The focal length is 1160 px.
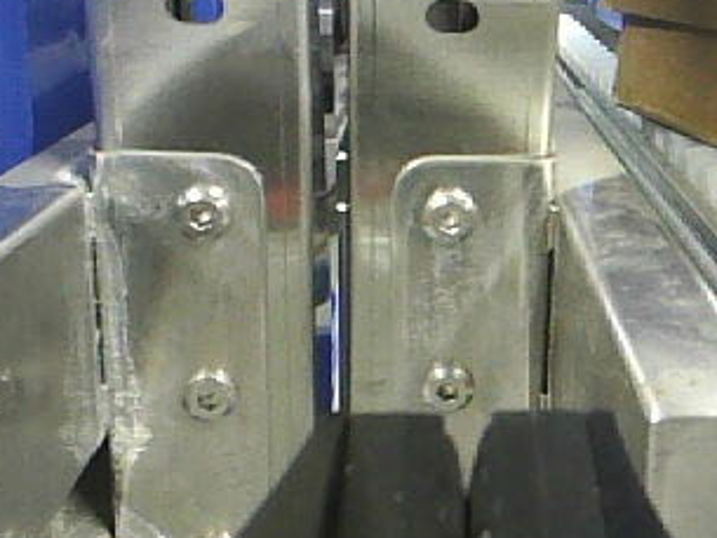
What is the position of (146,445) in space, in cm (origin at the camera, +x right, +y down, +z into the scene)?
(-4.9, 4.1, 28.3)

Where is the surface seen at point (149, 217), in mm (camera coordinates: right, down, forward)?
(-46, -12, 258)

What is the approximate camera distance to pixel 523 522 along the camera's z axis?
0.082 meters

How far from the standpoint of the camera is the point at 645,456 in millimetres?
108

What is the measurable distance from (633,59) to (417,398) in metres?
0.334

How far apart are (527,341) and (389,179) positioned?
5.3 cm

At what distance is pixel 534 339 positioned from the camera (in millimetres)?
274

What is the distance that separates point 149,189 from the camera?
255 mm

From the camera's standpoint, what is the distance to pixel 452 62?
0.791 feet

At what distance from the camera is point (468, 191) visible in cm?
25.3

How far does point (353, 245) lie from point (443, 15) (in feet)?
0.206

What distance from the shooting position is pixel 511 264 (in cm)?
26.7

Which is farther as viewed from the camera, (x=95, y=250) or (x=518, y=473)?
(x=95, y=250)

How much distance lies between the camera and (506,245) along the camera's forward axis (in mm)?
264

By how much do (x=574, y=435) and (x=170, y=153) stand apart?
0.563 feet

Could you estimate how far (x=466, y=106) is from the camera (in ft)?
0.809

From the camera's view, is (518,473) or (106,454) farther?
(106,454)

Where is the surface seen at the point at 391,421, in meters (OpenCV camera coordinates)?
(0.003, 0.013, 0.104)

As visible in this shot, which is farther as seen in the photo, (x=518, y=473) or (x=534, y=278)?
(x=534, y=278)

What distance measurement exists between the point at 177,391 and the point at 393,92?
0.287 feet

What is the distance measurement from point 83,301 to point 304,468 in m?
0.194
